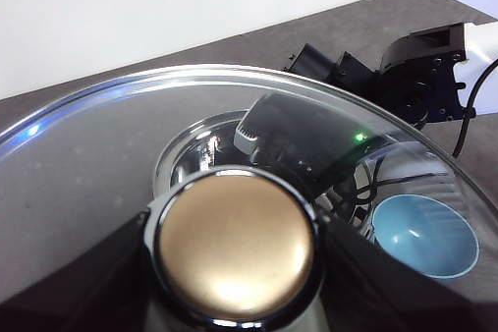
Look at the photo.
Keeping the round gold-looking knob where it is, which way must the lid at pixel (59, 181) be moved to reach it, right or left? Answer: right
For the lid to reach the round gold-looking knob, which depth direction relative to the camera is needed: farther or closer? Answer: closer
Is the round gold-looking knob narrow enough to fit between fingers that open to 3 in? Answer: yes
